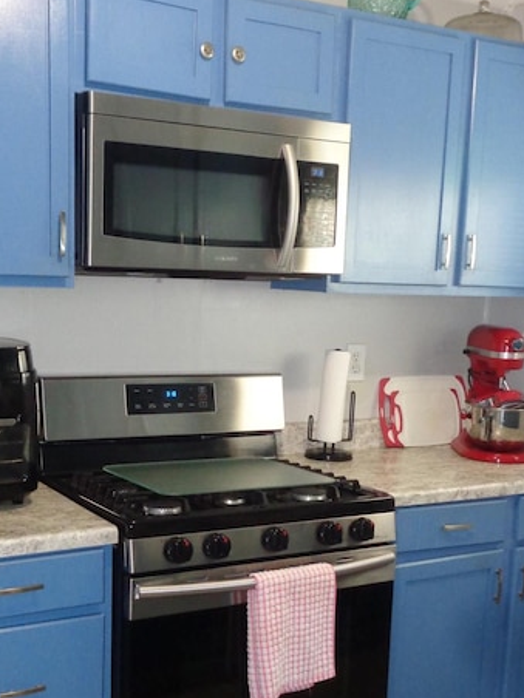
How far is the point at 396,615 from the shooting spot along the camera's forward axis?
2.66 metres

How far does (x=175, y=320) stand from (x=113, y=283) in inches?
9.1

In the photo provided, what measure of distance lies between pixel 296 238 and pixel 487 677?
145 cm

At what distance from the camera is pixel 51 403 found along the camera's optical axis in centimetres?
263

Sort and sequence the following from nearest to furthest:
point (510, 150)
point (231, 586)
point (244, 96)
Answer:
point (231, 586) → point (244, 96) → point (510, 150)

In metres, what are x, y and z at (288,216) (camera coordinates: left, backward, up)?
(-0.07, -2.63, 0.35)

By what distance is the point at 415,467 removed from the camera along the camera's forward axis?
302 centimetres

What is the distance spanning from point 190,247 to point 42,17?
647 millimetres

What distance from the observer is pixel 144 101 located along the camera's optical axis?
2.44 m

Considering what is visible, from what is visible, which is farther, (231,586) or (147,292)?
(147,292)

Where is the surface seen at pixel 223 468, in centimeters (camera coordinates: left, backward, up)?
(11, -274, -34)

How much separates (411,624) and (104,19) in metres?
1.80

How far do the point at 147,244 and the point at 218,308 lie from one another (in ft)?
1.92

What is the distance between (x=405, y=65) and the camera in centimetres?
295

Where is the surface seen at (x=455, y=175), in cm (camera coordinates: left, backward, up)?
(-60, -310, 54)

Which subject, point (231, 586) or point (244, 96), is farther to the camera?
point (244, 96)

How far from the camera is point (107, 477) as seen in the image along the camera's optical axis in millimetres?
2585

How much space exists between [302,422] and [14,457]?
1.19m

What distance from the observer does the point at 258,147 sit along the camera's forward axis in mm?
2619

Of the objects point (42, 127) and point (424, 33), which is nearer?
point (42, 127)

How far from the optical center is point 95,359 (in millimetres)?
2780

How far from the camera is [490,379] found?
3318 mm

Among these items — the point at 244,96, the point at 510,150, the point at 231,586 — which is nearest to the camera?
the point at 231,586
